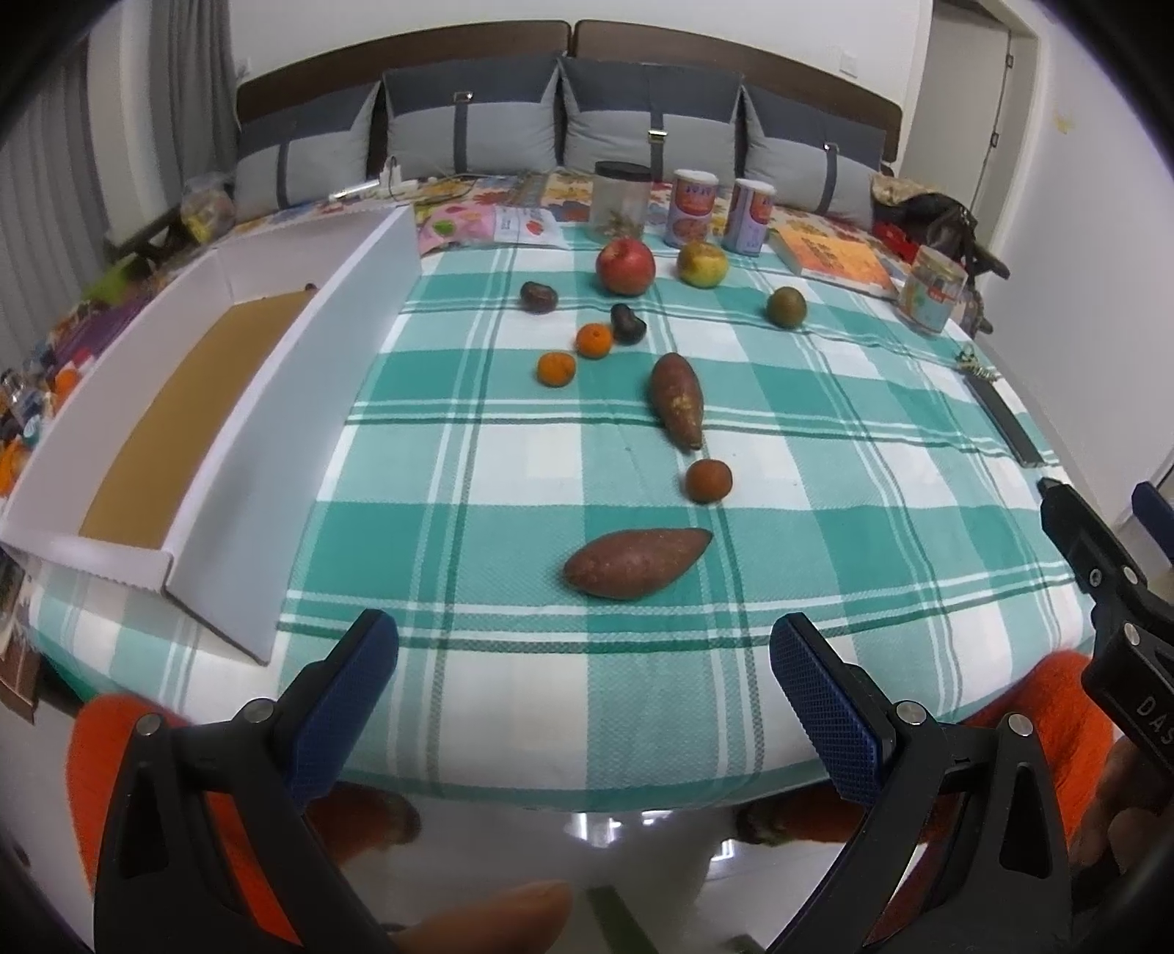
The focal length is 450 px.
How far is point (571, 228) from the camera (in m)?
0.618
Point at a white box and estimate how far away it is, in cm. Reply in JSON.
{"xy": [226, 555], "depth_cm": 17.7}
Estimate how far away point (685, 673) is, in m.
0.227
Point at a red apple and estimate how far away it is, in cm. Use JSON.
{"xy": [625, 266], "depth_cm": 44.1}
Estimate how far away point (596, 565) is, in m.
0.237
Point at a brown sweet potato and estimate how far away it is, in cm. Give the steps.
Position in the image: (625, 564)
Endpoints: (564, 567), (694, 562)
Apparent span = sqrt((694 - 564)**2 + (567 - 562)**2) = 130 px
Actual span ~ 7.4 cm
Depth = focal length * actual span / apparent span = 450 * 7.4 / 130 = 25.6 cm
